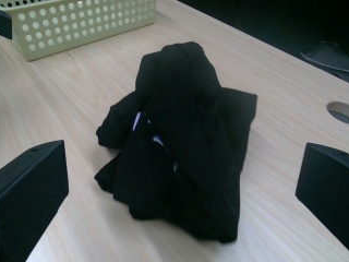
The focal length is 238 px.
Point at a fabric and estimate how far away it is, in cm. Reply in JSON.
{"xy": [183, 135], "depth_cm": 18.5}
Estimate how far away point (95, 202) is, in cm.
22.3
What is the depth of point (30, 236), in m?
0.068
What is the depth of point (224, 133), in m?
0.189
